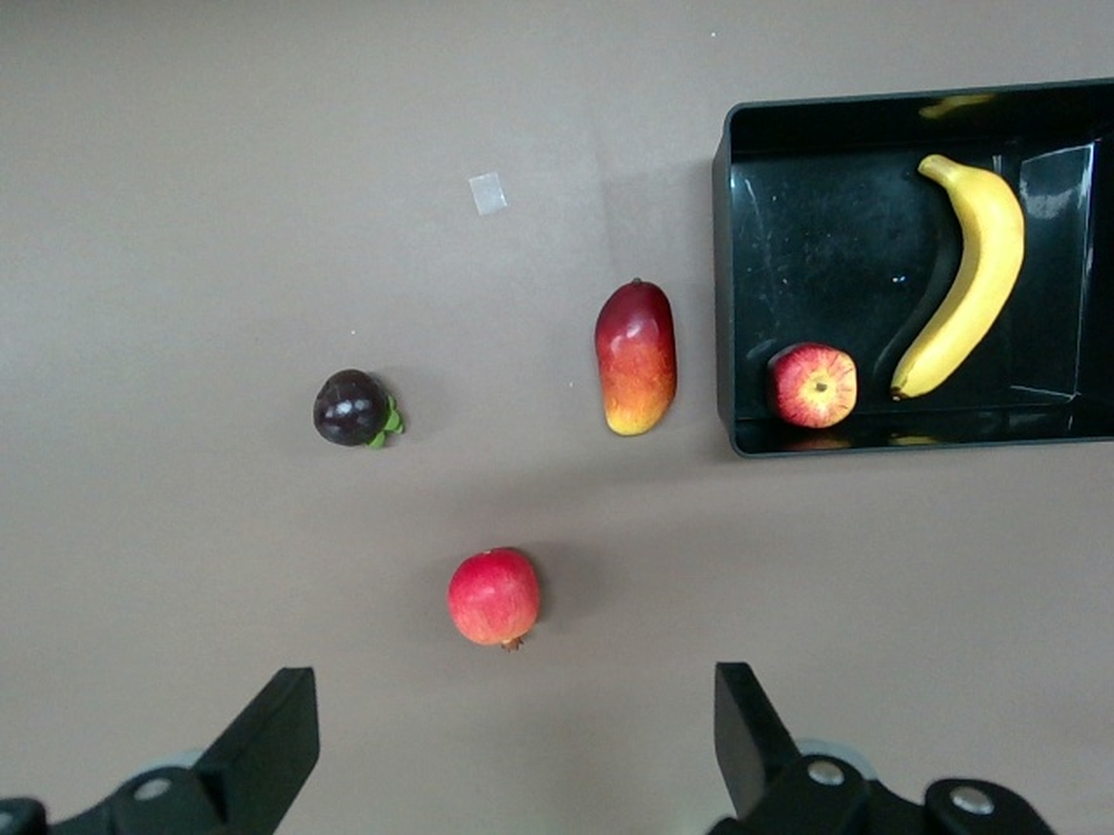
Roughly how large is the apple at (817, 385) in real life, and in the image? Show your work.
Real size ≈ 6.5 cm
Opposite edges: (768, 385), (857, 385)
Size in the image = 857 - 768 = 89 px
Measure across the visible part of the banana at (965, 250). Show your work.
Real size ≈ 15.9 cm
Opposite edges: (951, 372), (976, 167)
Size in the image = sqrt((976 - 951)^2 + (372 - 167)^2) = 207 px
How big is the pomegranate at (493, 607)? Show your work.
Real size ≈ 7.6 cm
Opposite edges: (493, 550), (493, 644)
Size in the image = 644 - 550 = 94 px
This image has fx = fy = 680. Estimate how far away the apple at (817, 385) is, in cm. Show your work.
Distance = focal length * real size / size in the image = 680 * 6.5 / 89 = 49.7 cm
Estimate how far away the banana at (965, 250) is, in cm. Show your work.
Distance = focal length * real size / size in the image = 680 * 15.9 / 207 = 52.2 cm
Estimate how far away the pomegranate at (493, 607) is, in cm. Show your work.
Distance = focal length * real size / size in the image = 680 * 7.6 / 94 = 55.0 cm
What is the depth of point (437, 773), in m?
0.648
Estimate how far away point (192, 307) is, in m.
0.575
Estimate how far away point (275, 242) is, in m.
0.563
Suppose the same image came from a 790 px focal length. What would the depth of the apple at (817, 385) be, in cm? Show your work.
Distance = focal length * real size / size in the image = 790 * 6.5 / 89 = 57.7 cm
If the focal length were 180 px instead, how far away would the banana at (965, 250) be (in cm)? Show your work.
Distance = focal length * real size / size in the image = 180 * 15.9 / 207 = 13.8 cm
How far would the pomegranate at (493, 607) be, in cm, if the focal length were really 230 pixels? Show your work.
Distance = focal length * real size / size in the image = 230 * 7.6 / 94 = 18.6 cm
